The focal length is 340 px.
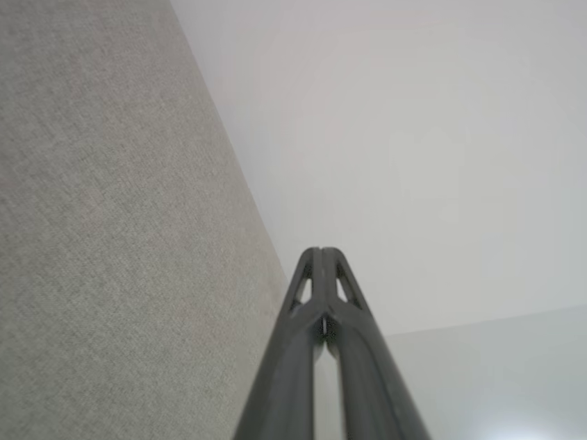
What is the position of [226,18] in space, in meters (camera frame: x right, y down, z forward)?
(-0.099, -0.297, 0.491)

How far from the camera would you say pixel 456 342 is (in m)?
0.797

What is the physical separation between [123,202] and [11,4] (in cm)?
11.5

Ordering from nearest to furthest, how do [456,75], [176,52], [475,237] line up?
1. [176,52]
2. [456,75]
3. [475,237]

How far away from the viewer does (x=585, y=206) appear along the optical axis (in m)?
0.554

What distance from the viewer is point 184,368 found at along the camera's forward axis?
244mm

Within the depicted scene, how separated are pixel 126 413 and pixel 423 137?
1.747 feet

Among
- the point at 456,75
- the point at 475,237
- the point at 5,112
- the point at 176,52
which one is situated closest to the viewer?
the point at 5,112

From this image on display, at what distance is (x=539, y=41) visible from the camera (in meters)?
0.427

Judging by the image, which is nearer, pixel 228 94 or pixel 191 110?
pixel 191 110

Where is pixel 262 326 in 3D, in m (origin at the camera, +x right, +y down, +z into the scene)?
(-0.032, 0.113, 0.371)

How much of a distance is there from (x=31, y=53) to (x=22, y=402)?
168mm

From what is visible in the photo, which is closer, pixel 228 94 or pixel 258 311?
pixel 258 311

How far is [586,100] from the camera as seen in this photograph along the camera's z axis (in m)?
0.456

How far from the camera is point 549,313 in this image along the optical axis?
2.332 feet

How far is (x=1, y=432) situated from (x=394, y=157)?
1.848ft

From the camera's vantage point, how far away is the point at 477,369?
0.848 metres

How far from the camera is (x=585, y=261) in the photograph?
62.1cm

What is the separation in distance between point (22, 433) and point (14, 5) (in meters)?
0.203

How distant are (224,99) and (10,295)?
18.37 inches

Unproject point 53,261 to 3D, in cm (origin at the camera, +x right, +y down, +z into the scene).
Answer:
(-11.6, 2.0, 17.2)

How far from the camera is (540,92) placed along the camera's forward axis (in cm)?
46.5

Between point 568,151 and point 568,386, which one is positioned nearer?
point 568,151
